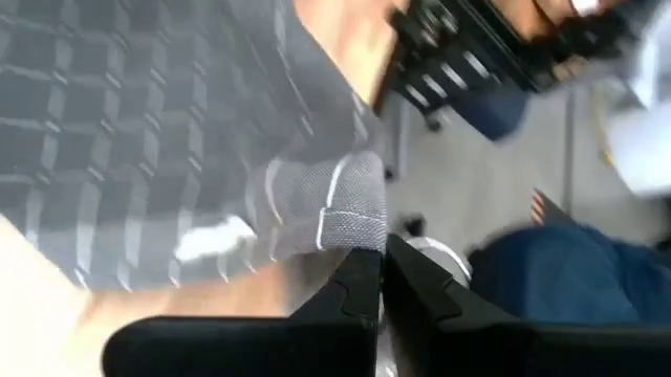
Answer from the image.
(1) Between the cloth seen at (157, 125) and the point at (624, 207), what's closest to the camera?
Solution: Looks like the cloth seen at (157, 125).
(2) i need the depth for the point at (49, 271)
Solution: It's roughly 8.2 in from the lens.
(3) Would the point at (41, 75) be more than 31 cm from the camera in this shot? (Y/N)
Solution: N
